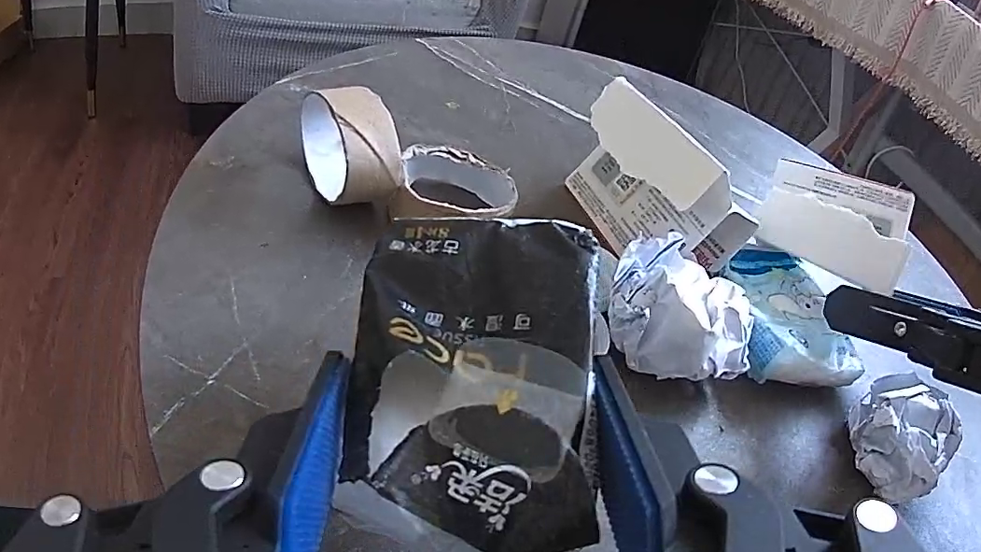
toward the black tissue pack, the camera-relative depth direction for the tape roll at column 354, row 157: closer
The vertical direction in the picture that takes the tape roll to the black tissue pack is down.
